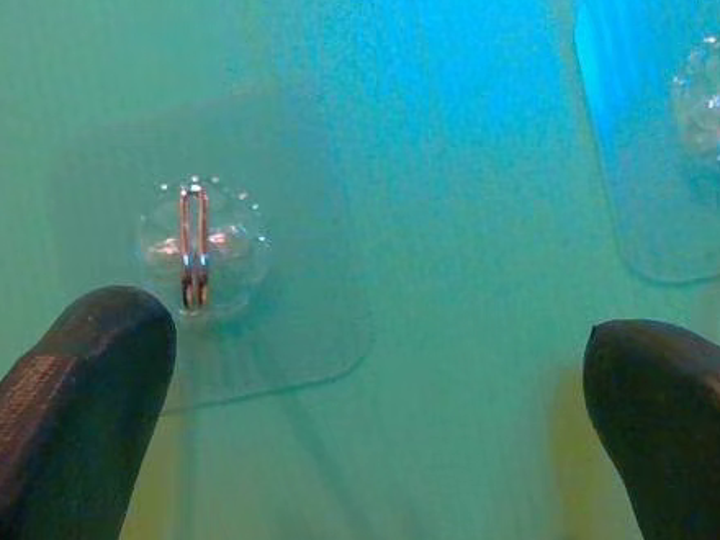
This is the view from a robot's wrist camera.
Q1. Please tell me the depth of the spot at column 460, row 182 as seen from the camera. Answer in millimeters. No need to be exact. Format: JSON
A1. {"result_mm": 125}

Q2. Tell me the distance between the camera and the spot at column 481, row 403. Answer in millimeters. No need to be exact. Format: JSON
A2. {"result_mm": 123}

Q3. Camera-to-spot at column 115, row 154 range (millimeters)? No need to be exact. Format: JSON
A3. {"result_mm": 127}

